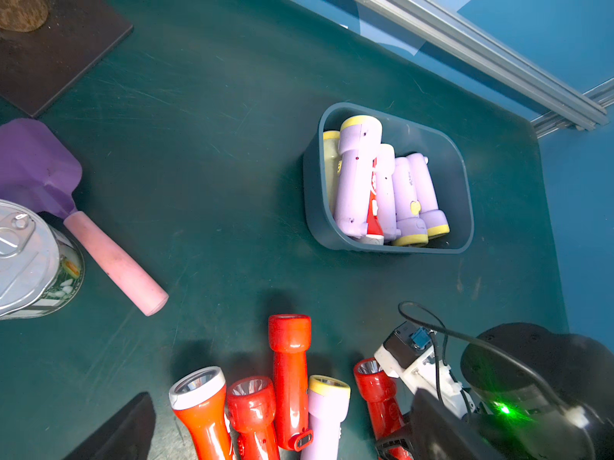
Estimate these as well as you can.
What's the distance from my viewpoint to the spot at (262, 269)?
About 11.5 in.
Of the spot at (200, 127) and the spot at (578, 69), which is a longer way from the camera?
The spot at (578, 69).
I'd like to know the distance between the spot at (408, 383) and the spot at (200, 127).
About 13.3 in.
